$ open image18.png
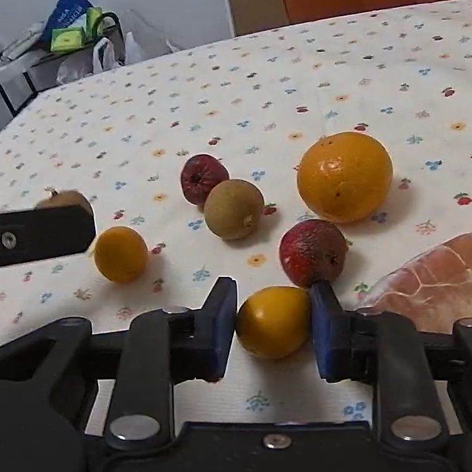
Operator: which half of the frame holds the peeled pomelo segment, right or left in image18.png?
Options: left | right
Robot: right
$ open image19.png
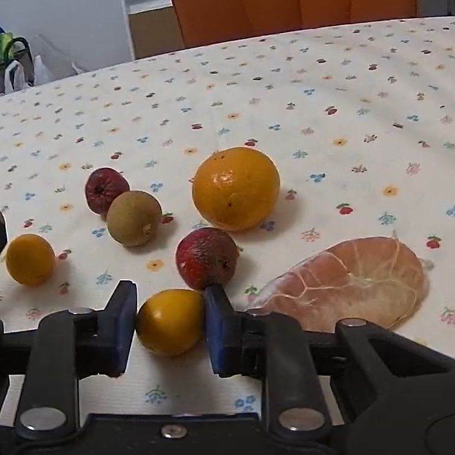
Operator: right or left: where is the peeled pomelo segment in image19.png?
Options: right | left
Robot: right
